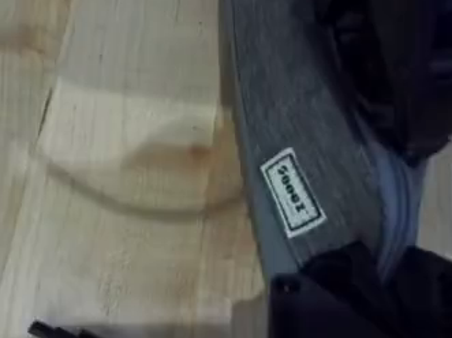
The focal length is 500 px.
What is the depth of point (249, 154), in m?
0.219
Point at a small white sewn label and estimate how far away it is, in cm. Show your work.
Location: (303, 214)
Edge pixels: (273, 159), (308, 230)
Span in the image = sqrt((308 - 273)^2 + (230 - 159)^2) = 79 px
Real span ≈ 3.4 cm
Distance = focal length * real span / span in the image = 500 * 3.4 / 79 = 21.5 cm
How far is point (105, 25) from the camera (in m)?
0.287
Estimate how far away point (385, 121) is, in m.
0.180
